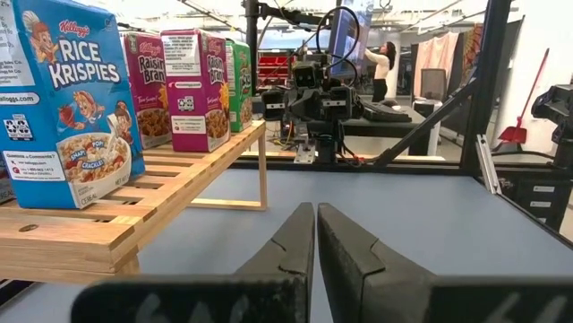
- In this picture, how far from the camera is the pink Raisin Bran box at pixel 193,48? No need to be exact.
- 27 centimetres
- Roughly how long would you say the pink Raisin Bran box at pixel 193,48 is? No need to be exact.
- 12 centimetres
